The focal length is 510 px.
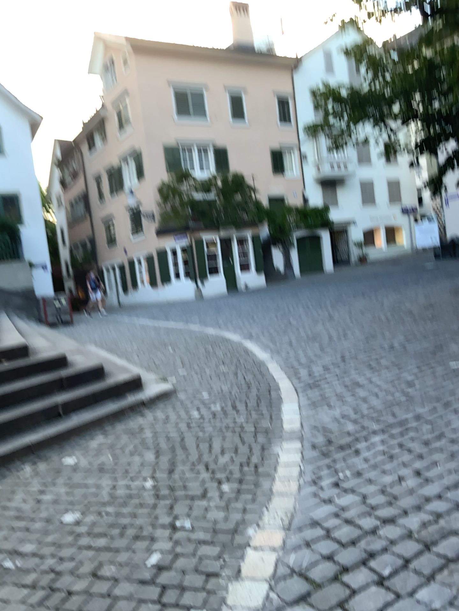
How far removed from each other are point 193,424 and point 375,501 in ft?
5.97

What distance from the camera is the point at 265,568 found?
2.14 m

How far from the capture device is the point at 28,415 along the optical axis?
166 inches

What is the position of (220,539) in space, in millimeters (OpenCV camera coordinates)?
(-39, 1124, 2385)

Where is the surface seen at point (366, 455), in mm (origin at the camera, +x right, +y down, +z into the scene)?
(844, 966, 3141)

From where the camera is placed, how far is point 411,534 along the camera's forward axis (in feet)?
7.34

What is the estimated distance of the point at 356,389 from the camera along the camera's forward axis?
15.2 feet

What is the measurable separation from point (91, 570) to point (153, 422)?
2.01m

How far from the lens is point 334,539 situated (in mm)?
2293

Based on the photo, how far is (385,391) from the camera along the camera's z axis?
176 inches

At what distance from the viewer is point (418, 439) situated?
3299 mm

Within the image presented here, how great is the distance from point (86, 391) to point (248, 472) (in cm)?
228

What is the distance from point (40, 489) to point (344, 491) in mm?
1833

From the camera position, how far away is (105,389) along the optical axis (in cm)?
495

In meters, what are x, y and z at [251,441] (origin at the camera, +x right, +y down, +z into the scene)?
(0.16, 1.01, 3.63)

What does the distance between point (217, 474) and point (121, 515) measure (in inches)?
25.3

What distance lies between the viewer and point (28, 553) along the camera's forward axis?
2.43m
